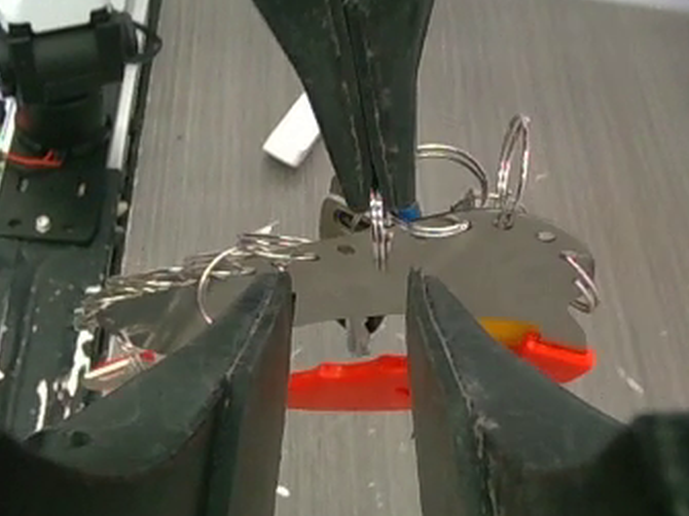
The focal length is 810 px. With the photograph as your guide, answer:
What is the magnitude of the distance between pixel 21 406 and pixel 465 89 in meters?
0.447

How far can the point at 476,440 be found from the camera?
75mm

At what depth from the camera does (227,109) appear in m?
0.655

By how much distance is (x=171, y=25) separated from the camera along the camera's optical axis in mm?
691

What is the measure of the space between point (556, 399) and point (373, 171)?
82 millimetres

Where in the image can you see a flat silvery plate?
(437, 260)

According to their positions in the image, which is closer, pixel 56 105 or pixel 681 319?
pixel 56 105

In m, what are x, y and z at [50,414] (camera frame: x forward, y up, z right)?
(0.508, -0.096, -0.181)

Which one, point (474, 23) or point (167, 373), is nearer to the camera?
point (167, 373)

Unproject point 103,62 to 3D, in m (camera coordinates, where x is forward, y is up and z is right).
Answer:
(0.506, 0.124, -0.152)

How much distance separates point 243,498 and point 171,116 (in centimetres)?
58.4

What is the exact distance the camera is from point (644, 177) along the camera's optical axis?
2.319 feet

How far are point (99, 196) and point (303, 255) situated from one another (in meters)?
0.432

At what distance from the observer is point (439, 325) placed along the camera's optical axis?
4.48 inches

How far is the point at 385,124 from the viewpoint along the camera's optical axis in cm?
14.8

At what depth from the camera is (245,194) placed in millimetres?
617

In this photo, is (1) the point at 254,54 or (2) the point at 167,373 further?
(1) the point at 254,54

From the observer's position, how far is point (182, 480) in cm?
6.5
